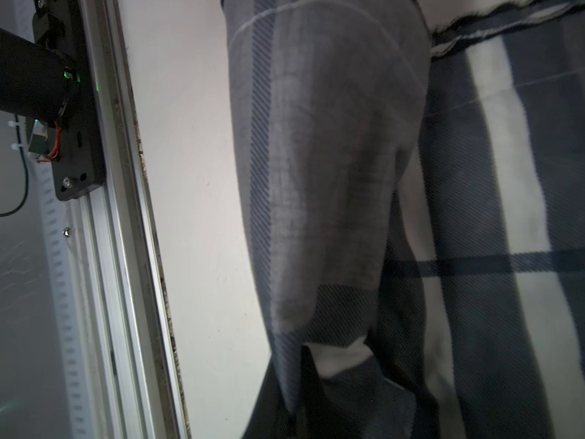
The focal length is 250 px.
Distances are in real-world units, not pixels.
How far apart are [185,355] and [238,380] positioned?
5.3cm

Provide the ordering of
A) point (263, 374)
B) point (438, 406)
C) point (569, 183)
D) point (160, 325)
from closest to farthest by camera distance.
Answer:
1. point (569, 183)
2. point (438, 406)
3. point (263, 374)
4. point (160, 325)

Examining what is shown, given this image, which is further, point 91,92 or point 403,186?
point 91,92

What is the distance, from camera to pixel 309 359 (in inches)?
2.98

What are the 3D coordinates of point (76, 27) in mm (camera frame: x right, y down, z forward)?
(-203, -168, 223)

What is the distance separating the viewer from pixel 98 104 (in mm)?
224

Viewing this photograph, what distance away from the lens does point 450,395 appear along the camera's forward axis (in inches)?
4.68

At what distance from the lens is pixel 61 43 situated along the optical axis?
22.9cm

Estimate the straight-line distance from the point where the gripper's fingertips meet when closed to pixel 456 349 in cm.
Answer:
8.1

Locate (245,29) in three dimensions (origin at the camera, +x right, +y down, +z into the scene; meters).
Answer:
(-0.014, -0.053, 0.073)

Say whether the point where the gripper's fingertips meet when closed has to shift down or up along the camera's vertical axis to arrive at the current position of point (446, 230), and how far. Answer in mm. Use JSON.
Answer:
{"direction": "up", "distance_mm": 45}

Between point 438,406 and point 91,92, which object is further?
point 91,92

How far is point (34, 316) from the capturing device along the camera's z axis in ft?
0.928

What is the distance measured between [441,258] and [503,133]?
5.6cm

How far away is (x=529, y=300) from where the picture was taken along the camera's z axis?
105 mm

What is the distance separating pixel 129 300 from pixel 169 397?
87 mm

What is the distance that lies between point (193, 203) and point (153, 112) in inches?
3.38

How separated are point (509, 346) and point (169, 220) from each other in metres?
0.224

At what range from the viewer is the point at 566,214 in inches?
3.91

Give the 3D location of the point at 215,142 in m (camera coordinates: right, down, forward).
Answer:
(-0.058, -0.054, 0.183)

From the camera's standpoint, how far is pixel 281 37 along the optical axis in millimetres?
71

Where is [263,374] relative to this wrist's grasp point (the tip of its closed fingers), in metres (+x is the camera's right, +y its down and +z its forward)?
(-0.019, 0.050, 0.075)

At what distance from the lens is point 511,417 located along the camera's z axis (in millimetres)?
109

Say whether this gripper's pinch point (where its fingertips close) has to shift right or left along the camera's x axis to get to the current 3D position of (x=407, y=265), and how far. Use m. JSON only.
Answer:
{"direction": "right", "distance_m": 0.058}

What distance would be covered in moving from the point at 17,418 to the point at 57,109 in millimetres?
362

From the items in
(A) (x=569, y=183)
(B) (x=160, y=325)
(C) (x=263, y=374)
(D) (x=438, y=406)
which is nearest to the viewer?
(A) (x=569, y=183)
